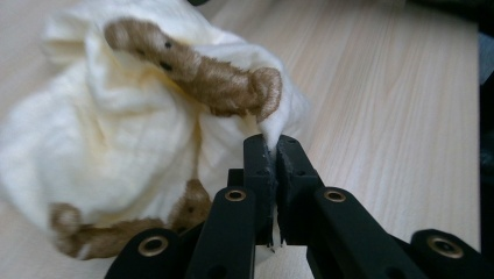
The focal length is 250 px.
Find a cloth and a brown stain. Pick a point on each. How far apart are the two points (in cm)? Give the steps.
Cloth: pixel (120, 152), depth ≈ 9.6 cm
Brown stain: pixel (239, 92), depth ≈ 9.5 cm
Gap in the image plane ≈ 5.1 cm
Depth gap = 9.6 − 9.5 = 0.1 cm
Distance = √(gap in the image plane² + depth gap²) = √(5.1² + 0.1²) = 5.1 cm
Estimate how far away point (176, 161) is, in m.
0.101
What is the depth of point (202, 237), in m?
0.056
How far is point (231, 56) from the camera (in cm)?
9.7
